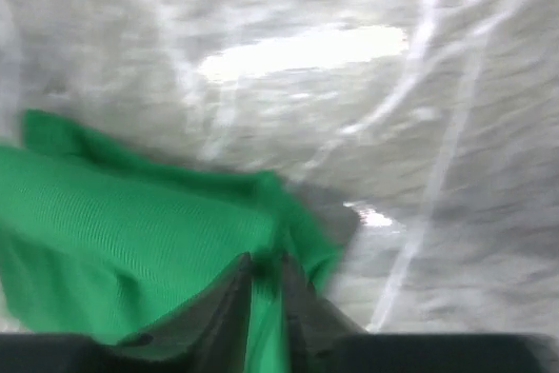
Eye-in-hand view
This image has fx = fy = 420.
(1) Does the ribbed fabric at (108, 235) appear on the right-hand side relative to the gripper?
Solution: nope
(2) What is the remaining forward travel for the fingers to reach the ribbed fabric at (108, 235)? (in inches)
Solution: Close to 0.9 in.
